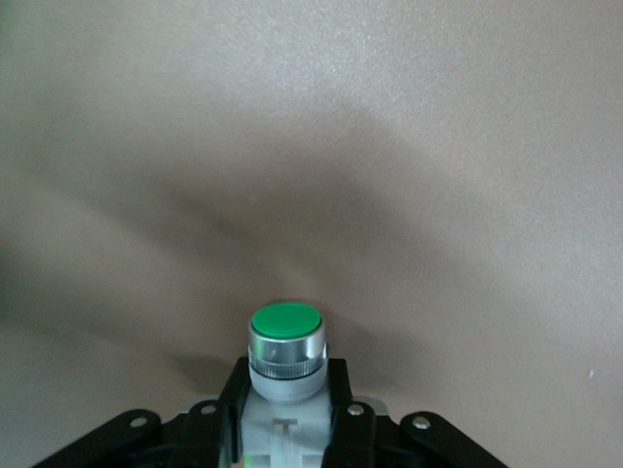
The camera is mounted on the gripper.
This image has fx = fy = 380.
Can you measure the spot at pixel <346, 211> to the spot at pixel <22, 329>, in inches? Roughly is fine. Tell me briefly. Somewhere around 6 inches.
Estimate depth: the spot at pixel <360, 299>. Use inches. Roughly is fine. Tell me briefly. 6 inches.
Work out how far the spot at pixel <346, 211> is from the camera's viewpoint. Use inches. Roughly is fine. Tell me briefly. The camera is 6 inches from the spot at pixel <346, 211>.
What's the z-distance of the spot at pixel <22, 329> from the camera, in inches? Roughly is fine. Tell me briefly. Somewhere near 6 inches.
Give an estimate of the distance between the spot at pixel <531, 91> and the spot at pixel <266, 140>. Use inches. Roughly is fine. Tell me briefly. About 4 inches.
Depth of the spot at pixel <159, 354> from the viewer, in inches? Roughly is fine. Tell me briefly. Its depth is about 6 inches.
